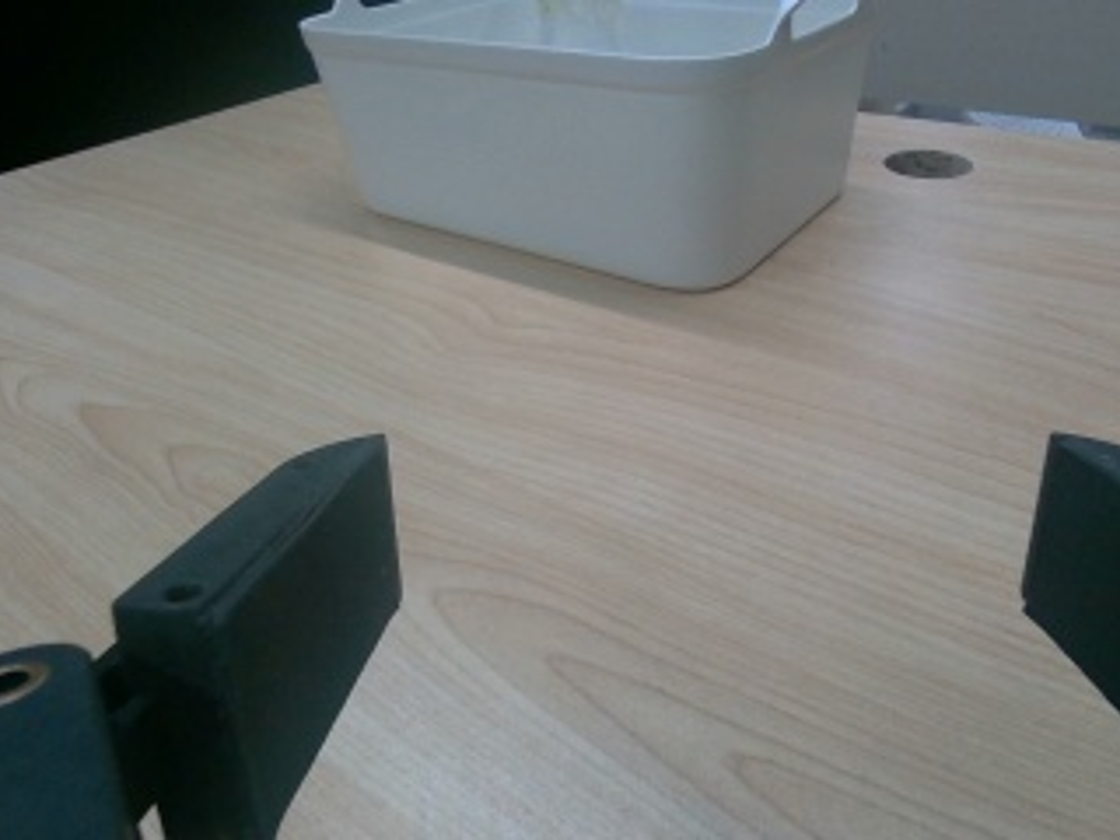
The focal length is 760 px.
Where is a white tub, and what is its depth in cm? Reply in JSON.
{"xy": [614, 134], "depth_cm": 29.6}
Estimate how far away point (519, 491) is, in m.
0.232
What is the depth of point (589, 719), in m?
0.170
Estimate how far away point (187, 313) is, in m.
0.338
